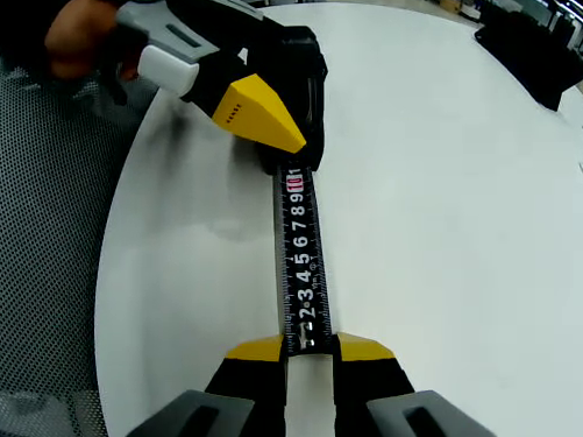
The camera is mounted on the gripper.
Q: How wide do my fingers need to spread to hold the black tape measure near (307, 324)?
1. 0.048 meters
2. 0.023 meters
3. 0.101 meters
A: 2
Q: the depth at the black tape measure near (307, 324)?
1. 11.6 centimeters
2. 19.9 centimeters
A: 1
